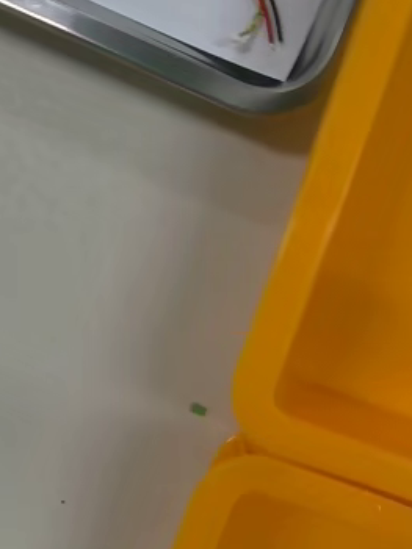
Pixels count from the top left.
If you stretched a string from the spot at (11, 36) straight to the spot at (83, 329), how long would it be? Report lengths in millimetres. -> 139
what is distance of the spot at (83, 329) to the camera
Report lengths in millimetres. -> 297
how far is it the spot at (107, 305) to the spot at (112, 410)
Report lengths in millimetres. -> 51
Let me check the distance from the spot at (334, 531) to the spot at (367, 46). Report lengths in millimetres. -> 214
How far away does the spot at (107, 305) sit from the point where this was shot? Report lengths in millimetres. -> 297
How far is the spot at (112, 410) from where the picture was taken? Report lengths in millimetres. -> 296
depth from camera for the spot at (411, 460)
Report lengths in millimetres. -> 222
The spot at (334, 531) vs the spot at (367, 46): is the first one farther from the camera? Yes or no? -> Yes.
